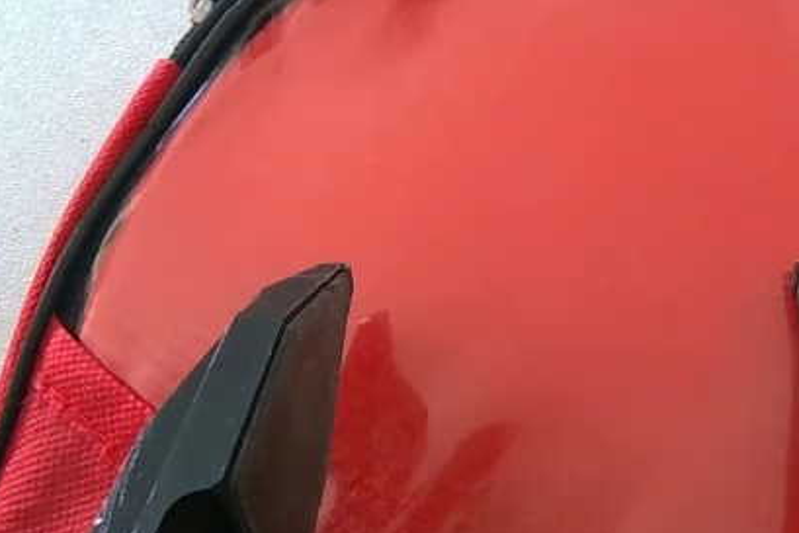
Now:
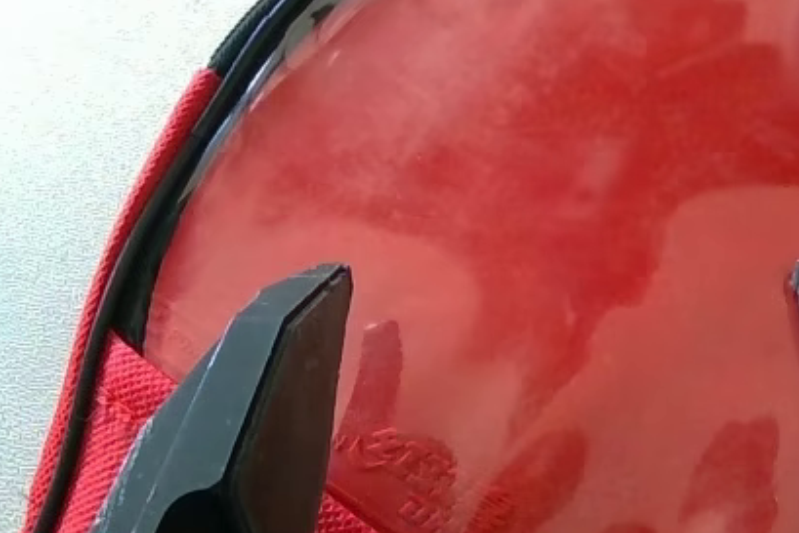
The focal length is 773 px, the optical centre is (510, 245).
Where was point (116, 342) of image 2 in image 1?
[57, 328]
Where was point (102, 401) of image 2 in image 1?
[38, 386]
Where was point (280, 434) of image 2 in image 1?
on the gripper
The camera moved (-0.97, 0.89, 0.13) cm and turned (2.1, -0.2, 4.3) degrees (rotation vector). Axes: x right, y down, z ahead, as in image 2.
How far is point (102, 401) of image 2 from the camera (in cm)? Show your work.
Same point in image 1: (38, 386)
Lens distortion: small
Corrected for the turn = (38, 386) rotated by (-2.1, 0.2, -4.3) degrees = (51, 450)
Disparity in x = 51 - 102 = -51 px
Pixels from centre = 51 - 510 = -459 px
Depth = (focal length * move right - pixels from centre * move ahead) / disparity = (773 * (-0.97) - (-459) * 0.13) / (-51) = (-749.81 - (-59.67)) / (-51) = -690.14 / (-51) = 13.5 cm
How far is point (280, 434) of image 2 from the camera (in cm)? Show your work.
Same point in image 1: it moves with the camera, so can't triangulate
Estimated depth ~ 8.9 cm
